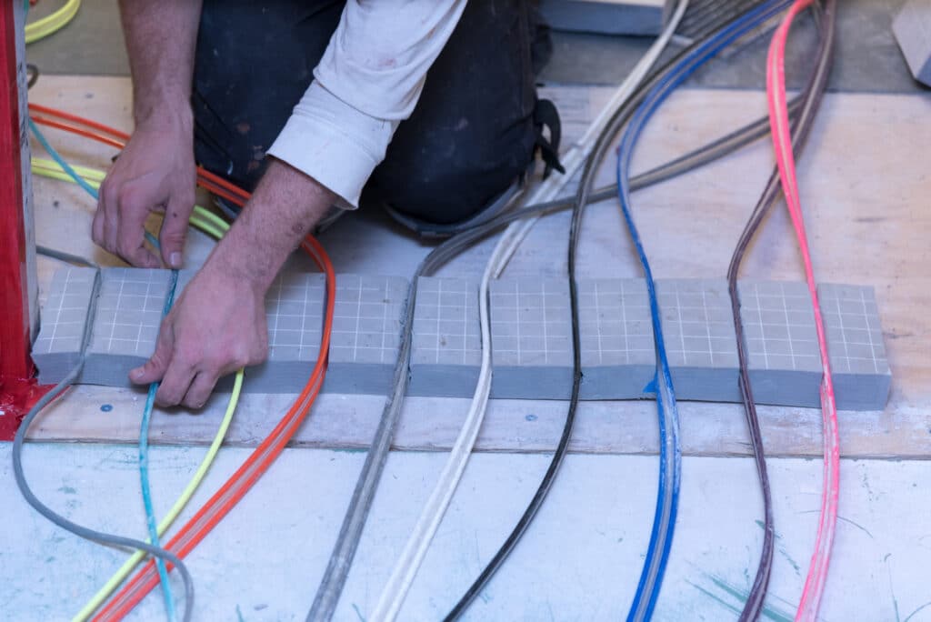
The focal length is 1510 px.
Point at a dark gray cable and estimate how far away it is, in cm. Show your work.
Position in the image: (404, 350)
Opposite edges: (311, 620), (795, 104)
Size in the image = √((795 - 311)² + (620 - 104)²) = 707 px
Actual size ≈ 70.0 cm
Depth = focal length · actual size / size in the image = 1510 · 70.0 / 707 = 149.5 cm
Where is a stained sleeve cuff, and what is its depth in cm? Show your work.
Position in the image: (334, 144)
Opposite edges: (292, 115), (374, 169)
Size in the image = √((374 - 292)² + (169 - 115)²) = 98 px
Actual size ≈ 9.2 cm
Depth = focal length · actual size / size in the image = 1510 · 9.2 / 98 = 141.8 cm
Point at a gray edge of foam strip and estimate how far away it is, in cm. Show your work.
Position in the image: (515, 339)
Opposite edges: (45, 326), (880, 346)
Size in the image = √((880 - 45)² + (346 - 326)²) = 835 px
Actual size ≈ 84.7 cm
Depth = focal length · actual size / size in the image = 1510 · 84.7 / 835 = 153.2 cm
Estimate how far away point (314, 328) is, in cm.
152.8
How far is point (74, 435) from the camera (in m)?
1.49
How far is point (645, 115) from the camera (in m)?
1.85
